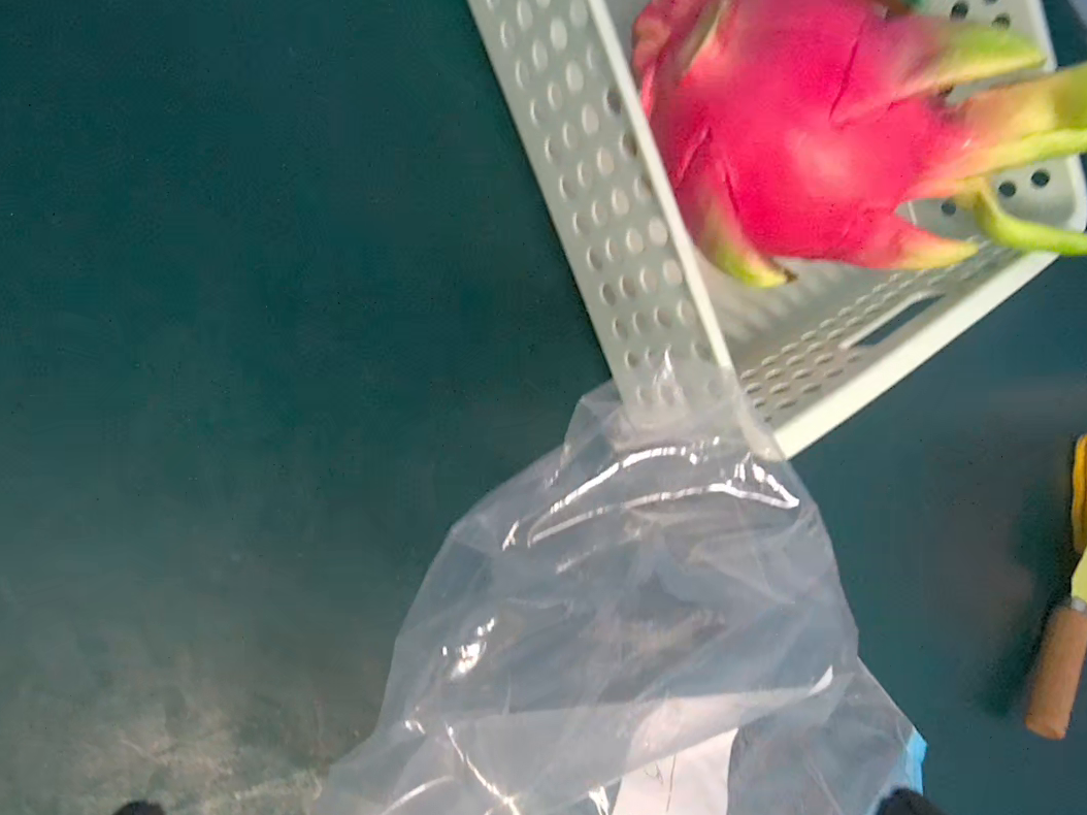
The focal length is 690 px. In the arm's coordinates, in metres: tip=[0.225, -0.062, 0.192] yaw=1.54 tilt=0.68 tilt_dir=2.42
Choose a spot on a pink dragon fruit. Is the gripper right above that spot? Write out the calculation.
Pink dragon fruit: at (805, 122)
Going straight down, the gripper lands at: (290, 577)
Error right in the image ≈ 0.162 m
Error up in the image ≈ 0.154 m
Image right, in the arm's axes = (cos(yaw), sin(yaw)) = (cos(1.54), sin(1.54)) = (0.031, 1.000)
Image up, in the arm's axes = (-sin(yaw), cos(yaw)) = (-1.000, 0.031)
Move = error right × image right + error up × image up = 0.162 × (0.031, 1.000) + 0.154 × (-1.000, 0.031) = (-0.149, 0.167) m
Target = tip + move = (0.225, -0.062) + (-0.149, 0.167) = (0.076, 0.105) m
Length of the move = √((-0.149)² + 0.167²) = 0.224 m
Lined up (within 0.02 m)? 0.224 ≥ 0.02, so no
